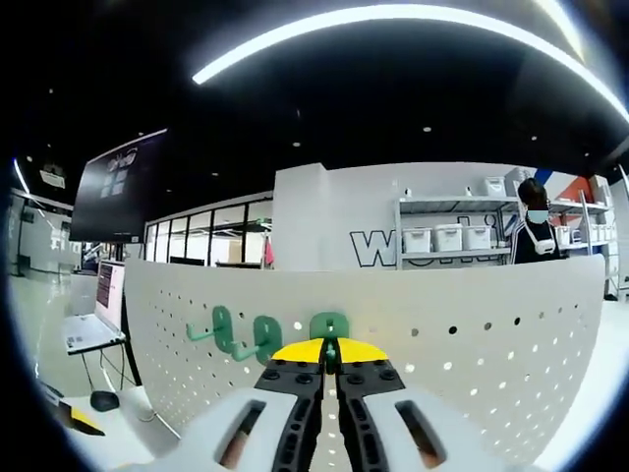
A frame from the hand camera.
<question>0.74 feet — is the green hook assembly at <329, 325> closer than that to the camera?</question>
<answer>yes</answer>
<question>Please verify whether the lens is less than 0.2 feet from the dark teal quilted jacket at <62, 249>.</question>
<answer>I don't see any dark teal quilted jacket in this image.</answer>
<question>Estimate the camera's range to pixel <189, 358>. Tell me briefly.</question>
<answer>The photo places pixel <189, 358> at a depth of 0.6 feet.</answer>
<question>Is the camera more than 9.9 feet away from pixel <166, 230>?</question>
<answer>yes</answer>
